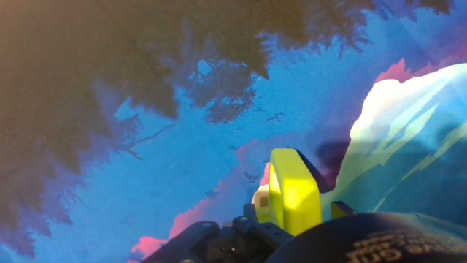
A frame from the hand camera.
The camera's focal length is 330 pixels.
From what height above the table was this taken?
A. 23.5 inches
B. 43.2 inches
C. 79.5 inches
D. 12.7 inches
D. 12.7 inches
